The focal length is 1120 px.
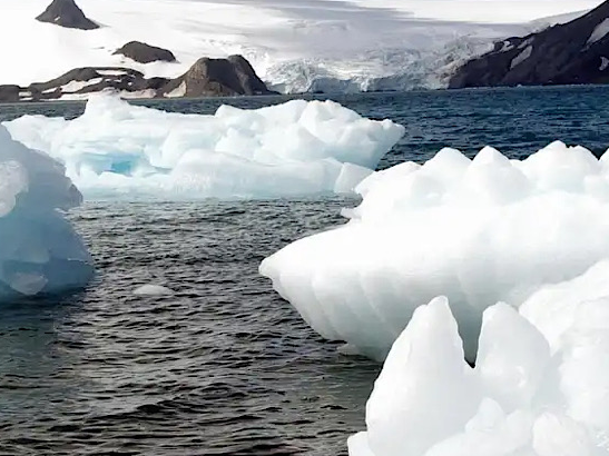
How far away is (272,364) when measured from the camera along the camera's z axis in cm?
923

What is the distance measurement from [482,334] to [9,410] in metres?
4.49

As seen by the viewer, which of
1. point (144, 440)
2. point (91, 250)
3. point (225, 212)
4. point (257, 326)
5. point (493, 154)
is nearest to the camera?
point (144, 440)

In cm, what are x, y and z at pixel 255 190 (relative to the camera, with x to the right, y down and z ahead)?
(-98, -75, 2241)

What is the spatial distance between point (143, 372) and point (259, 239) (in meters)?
7.49

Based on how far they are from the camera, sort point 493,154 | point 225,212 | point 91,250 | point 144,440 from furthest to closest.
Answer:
point 225,212, point 91,250, point 493,154, point 144,440

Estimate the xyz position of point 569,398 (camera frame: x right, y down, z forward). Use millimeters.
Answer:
(1091, 704, 4567)

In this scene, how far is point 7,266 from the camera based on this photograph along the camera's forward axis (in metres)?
12.9

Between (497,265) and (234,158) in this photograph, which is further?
(234,158)

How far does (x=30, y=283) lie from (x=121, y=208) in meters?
8.77

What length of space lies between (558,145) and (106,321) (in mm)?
4955

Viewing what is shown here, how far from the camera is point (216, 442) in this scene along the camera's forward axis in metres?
7.24

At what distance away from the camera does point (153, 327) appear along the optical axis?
10852 mm

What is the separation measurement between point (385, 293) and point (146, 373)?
7.55 feet

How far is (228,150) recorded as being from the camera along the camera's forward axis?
975 inches

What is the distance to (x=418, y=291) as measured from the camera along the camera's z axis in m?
7.81

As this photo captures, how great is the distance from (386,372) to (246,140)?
20437mm

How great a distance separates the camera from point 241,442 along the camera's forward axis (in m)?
7.20

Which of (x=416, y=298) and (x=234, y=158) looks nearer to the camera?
(x=416, y=298)

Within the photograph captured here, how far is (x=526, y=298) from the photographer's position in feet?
24.7

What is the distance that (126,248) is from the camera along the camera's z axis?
16.3m

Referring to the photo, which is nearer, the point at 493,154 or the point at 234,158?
the point at 493,154

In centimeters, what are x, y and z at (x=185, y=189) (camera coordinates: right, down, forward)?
(-242, -78, 2288)
